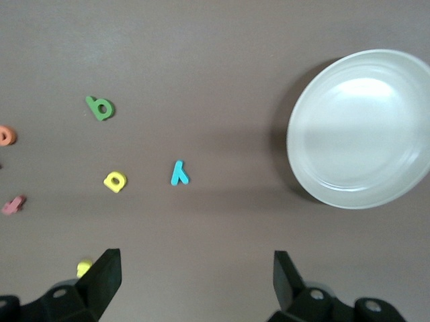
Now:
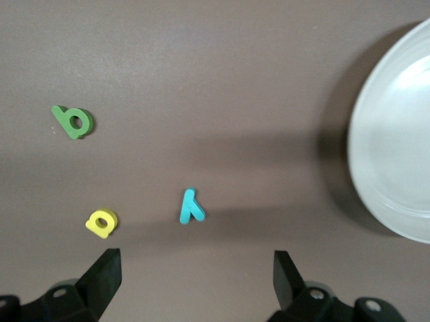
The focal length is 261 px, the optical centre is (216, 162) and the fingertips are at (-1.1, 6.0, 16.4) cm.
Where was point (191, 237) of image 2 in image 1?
[178, 195]
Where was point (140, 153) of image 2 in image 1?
[146, 134]
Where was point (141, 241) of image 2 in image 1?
[142, 196]
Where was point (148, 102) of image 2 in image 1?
[154, 98]
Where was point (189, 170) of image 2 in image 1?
[179, 148]
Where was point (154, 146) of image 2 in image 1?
[156, 129]
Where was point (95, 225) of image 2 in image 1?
[110, 183]
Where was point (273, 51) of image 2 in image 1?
[242, 69]
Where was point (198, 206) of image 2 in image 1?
[184, 173]
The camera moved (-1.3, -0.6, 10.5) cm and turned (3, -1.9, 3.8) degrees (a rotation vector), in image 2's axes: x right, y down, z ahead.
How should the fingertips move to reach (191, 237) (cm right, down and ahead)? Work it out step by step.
Same point in image 1: (178, 195)
Lens distortion: small
With the camera's turn undone = (178, 195) rotated by (-3, 1.9, -3.8) degrees = (189, 211)
Shift in y = 211 − 237 = -26 px
Pixels from centre = 211 − 162 = 49 px
Depth = (focal length × move down − pixels from centre × move ahead) ÷ shift = (261 × (-0.6) − 49 × 10.5) ÷ (-26) = (-156.6 − 514.5) ÷ (-26) = -671.1 ÷ (-26) = 25.8 cm
Right of the camera = (x − centre x) × depth ÷ focal length = (191 − 216) × 25.8 ÷ 261 = -2.5 cm
Down from the camera = (y − centre y) × depth ÷ focal length = (237 − 162) × 25.8 ÷ 261 = 7.4 cm
From the fingertips = (right, down, depth) − fingertips = (-2.5, 7.4, 25.8) − (-1.1, 6.0, 16.4) = (-1.4, 1.4, 9.4) cm
If I closed now, would that point be between the fingertips? no
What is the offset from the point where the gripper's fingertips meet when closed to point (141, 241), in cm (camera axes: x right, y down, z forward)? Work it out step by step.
Same point in image 1: (142, 196)
Lens distortion: small
With the camera's turn undone = (142, 196) rotated by (-3, 1.9, -3.8) degrees = (154, 214)
Shift in y = 214 − 241 = -27 px
Pixels from centre = 214 − 162 = 52 px
Depth = (focal length × move down − pixels from centre × move ahead) ÷ shift = (261 × (-0.6) − 52 × 10.5) ÷ (-27) = (-156.6 − 546) ÷ (-27) = -702.6 ÷ (-27) = 26.0 cm
Right of the camera = (x − centre x) × depth ÷ focal length = (141 − 216) × 26.0 ÷ 261 = -7.5 cm
Down from the camera = (y − centre y) × depth ÷ focal length = (241 − 162) × 26.0 ÷ 261 = 7.9 cm
From the fingertips = (right, down, depth) − fingertips = (-7.5, 7.9, 26.0) − (-1.1, 6.0, 16.4) = (-6.4, 1.9, 9.6) cm
If I closed now, would that point be between the fingertips? no
